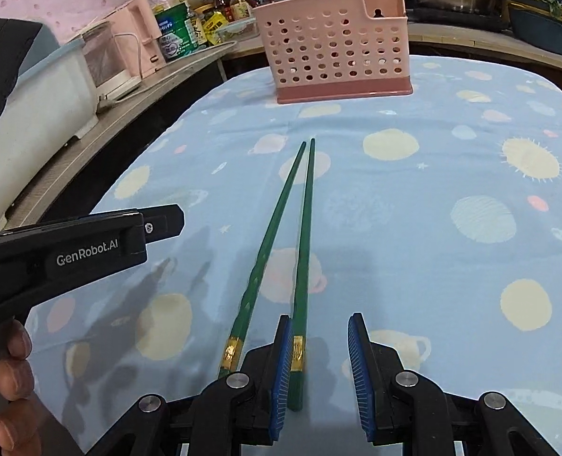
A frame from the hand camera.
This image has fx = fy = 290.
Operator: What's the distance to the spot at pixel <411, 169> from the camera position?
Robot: 21.8 centimetres
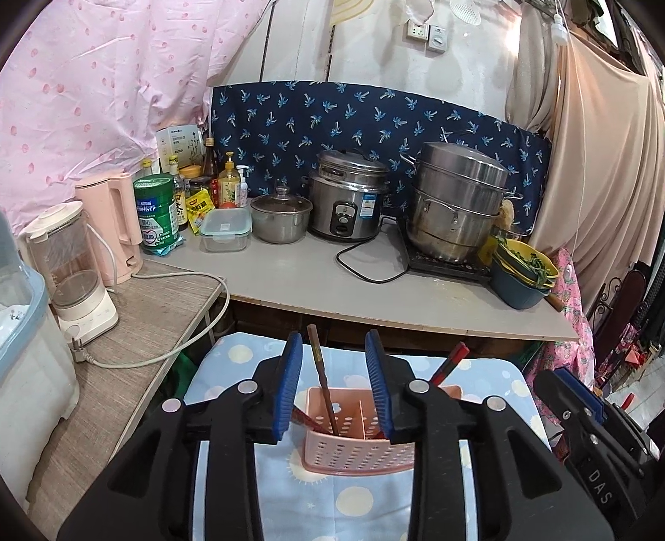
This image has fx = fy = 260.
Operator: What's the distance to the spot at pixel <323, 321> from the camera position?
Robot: 57.4 centimetres
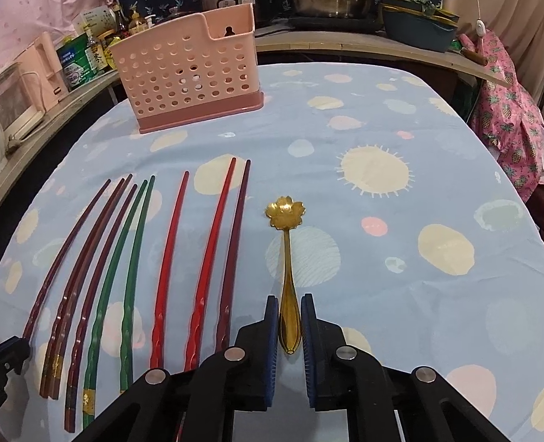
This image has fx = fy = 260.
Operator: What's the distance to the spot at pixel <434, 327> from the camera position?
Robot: 12.0 centimetres
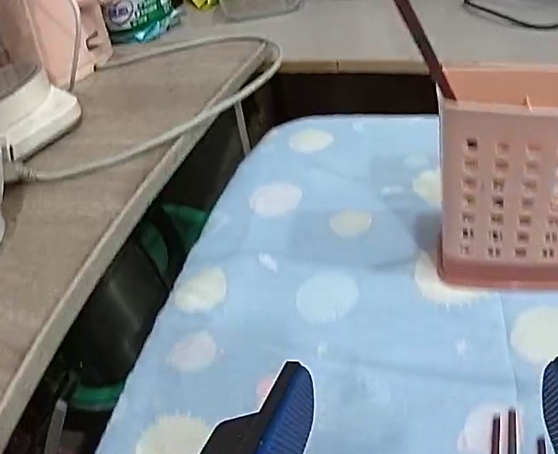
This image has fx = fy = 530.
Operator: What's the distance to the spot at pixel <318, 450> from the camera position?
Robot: 29.4 centimetres
